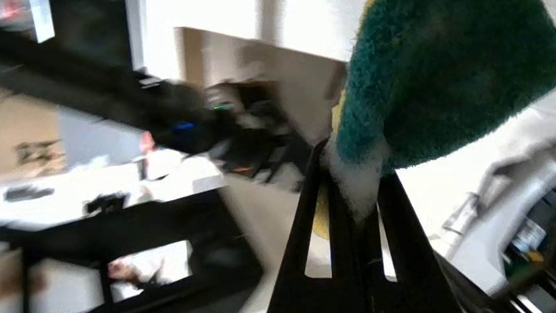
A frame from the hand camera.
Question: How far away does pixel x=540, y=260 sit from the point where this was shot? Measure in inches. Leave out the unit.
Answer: 35

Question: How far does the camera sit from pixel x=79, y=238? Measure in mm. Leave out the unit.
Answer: 286

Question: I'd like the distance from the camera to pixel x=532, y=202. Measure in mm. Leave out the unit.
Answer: 917

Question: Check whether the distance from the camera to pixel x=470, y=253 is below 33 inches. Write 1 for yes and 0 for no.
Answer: 0

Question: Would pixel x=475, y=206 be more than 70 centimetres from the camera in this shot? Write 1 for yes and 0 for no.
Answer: 1

